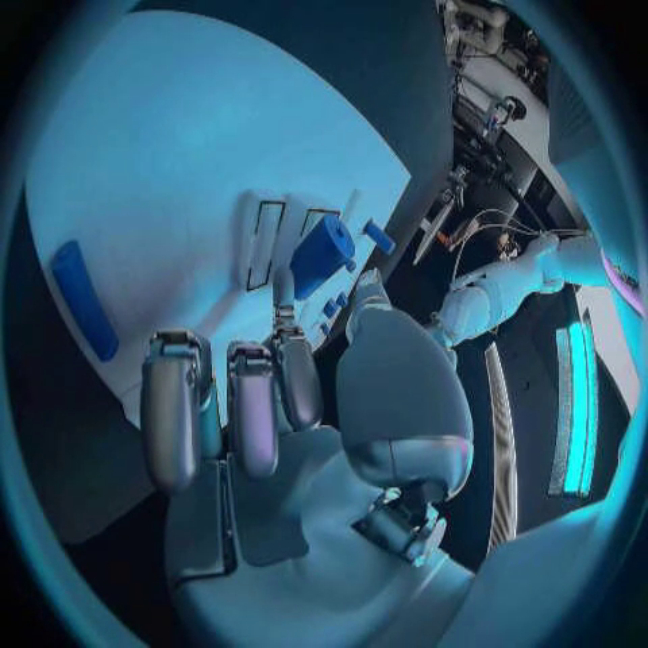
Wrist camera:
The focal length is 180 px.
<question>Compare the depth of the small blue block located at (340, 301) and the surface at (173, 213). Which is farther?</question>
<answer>The small blue block located at (340, 301)</answer>
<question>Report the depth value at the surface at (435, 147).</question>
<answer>~249 mm</answer>
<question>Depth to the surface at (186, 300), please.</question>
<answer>~102 mm</answer>
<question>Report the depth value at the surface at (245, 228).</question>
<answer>~106 mm</answer>
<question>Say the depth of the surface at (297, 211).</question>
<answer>~111 mm</answer>
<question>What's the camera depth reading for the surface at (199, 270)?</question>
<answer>~97 mm</answer>
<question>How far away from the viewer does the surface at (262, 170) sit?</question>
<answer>~89 mm</answer>
